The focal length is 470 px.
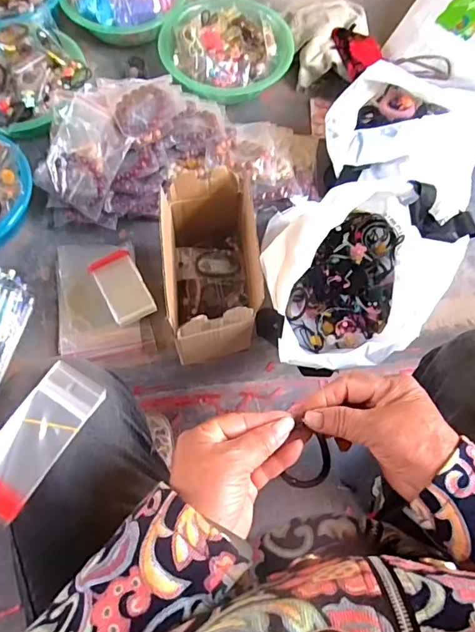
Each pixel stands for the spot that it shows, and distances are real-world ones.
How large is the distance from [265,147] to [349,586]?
663mm

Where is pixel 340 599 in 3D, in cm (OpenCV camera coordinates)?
(5.3, 14.7, 23.6)

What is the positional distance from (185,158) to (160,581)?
63.8 cm

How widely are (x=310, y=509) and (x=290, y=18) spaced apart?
0.936 meters

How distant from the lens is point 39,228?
2.591 feet

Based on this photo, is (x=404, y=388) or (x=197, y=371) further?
(x=197, y=371)

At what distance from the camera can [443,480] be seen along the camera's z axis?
0.297 metres

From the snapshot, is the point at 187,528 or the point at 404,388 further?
the point at 404,388

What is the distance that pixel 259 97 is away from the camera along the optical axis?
0.900 m

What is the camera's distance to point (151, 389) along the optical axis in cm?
83.1

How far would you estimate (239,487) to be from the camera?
0.303 meters

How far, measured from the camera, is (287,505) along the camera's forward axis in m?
0.813

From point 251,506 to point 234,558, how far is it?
2.22 inches

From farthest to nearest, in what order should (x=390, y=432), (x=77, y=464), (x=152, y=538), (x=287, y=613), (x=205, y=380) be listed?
(x=205, y=380) → (x=77, y=464) → (x=390, y=432) → (x=152, y=538) → (x=287, y=613)

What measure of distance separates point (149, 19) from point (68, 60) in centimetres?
17.2

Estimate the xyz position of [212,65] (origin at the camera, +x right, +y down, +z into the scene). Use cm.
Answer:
(-4.4, -43.4, 82.0)

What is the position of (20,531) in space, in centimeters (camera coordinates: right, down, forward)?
(-17.6, 17.6, 37.5)

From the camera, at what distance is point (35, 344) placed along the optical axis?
2.325 ft

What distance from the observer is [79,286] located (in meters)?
0.736

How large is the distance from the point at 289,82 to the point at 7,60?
1.619 feet

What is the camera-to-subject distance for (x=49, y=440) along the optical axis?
378mm

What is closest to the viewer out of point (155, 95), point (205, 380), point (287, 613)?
point (287, 613)

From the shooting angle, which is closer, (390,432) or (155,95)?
(390,432)
